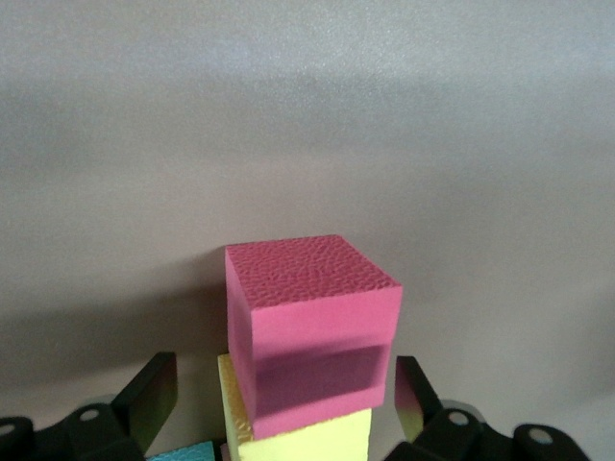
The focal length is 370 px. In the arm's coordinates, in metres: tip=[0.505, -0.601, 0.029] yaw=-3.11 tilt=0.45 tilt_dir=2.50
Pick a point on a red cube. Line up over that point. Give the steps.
Red cube: at (309, 331)
Where the gripper would land: (287, 375)
Offset right in the image ≈ 0.003 m
Offset up in the image ≈ 0.038 m
Image right, in the arm's axes = (cos(yaw), sin(yaw)) = (cos(-3.11), sin(-3.11)) = (-1.000, -0.032)
Image up, in the arm's axes = (-sin(yaw), cos(yaw)) = (0.032, -1.000)
Move = offset right × image right + offset up × image up = 0.003 × (-1.000, -0.032) + 0.038 × (0.032, -1.000) = (-0.002, -0.038) m
Goal = tip + move = (0.505, -0.601) + (-0.002, -0.038) = (0.503, -0.639) m
Distance to move = √((-0.002)² + (-0.038)²) = 0.038 m
Lined up already (within 0.02 m)? 0.038 ≥ 0.02, so no
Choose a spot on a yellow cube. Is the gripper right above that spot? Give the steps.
Yellow cube: at (298, 437)
Where the gripper would land: (287, 375)
Offset right in the image ≈ -0.001 m
Offset up in the image ≈ -0.020 m
Image right, in the arm's axes = (cos(yaw), sin(yaw)) = (cos(-3.11), sin(-3.11)) = (-1.000, -0.032)
Image up, in the arm's axes = (-sin(yaw), cos(yaw)) = (0.032, -1.000)
Move = offset right × image right + offset up × image up = -0.001 × (-1.000, -0.032) + (-0.020) × (0.032, -1.000) = (0.000, 0.020) m
Goal = tip + move = (0.505, -0.601) + (0.000, 0.020) = (0.505, -0.581) m
Distance to move = √(0.000² + 0.020²) = 0.02000 m
Lined up (within 0.02 m)? 0.02000 ≥ 0.02, so no
